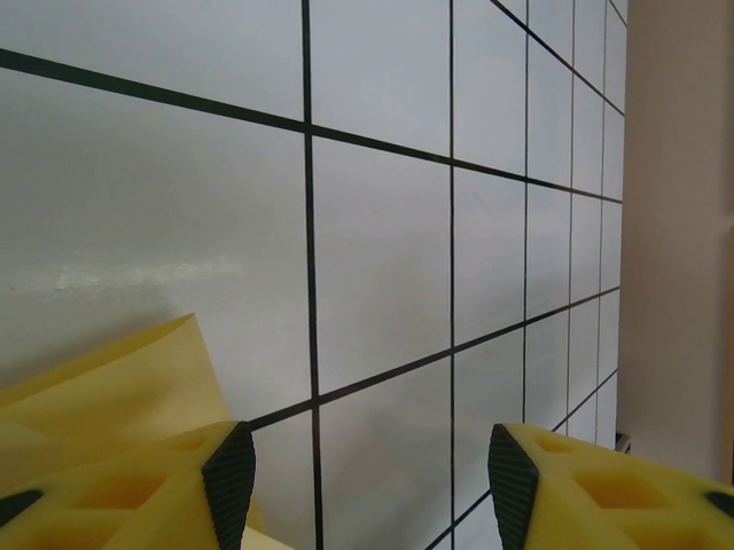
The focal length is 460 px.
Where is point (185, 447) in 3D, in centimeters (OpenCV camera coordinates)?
(-3.1, 3.0, 7.8)

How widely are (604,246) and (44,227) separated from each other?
19.61 inches

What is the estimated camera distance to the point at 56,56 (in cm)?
10.3

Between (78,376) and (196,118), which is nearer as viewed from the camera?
(78,376)

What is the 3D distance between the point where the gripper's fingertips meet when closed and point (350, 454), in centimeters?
10.0

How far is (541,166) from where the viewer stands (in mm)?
332

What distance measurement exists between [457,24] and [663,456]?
62.3cm

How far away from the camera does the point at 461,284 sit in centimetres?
24.9

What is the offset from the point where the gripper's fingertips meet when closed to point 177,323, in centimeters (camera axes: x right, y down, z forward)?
(-5.4, -2.1, 3.2)

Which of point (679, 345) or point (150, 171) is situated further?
point (679, 345)

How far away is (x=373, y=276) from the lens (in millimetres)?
192

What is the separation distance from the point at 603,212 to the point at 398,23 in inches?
14.17

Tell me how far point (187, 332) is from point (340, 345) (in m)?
0.07

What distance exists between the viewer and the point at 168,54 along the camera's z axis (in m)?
0.12

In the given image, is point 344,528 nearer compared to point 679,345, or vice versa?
point 344,528

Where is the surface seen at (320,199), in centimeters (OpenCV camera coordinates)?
(-1.6, -2.9, 16.7)

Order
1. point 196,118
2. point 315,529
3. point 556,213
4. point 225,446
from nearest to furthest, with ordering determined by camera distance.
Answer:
point 225,446 → point 196,118 → point 315,529 → point 556,213

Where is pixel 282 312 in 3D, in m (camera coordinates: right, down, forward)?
(-0.028, 0.012, 0.156)

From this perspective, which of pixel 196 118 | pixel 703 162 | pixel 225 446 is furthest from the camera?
pixel 703 162

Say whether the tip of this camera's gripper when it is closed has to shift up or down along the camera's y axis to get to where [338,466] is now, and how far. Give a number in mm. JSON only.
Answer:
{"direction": "down", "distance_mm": 41}

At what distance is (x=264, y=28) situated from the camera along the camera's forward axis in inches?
5.73

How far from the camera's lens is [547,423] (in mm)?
365

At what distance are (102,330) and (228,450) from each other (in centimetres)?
5.6

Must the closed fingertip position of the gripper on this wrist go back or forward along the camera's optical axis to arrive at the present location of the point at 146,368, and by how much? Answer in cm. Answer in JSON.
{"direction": "forward", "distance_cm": 2.3}

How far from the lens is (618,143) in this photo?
50.7cm

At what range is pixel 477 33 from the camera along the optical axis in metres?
0.25

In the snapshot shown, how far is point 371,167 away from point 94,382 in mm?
126
